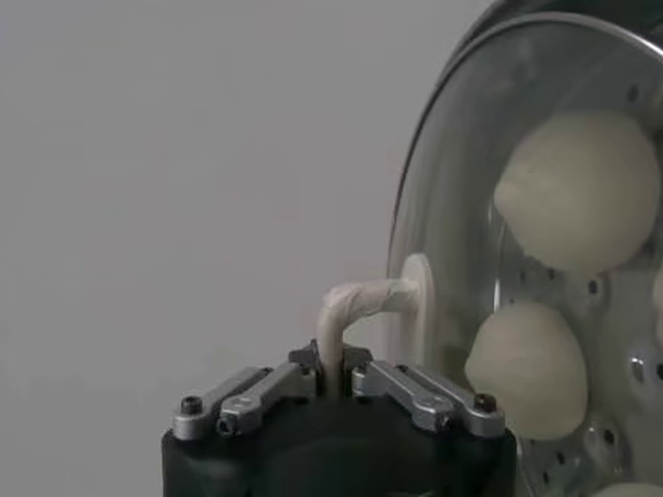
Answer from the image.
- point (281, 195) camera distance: 47.3 cm.
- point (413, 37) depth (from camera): 51.2 cm.
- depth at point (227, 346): 45.5 cm.
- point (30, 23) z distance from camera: 45.1 cm.
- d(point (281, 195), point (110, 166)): 18.2 cm.
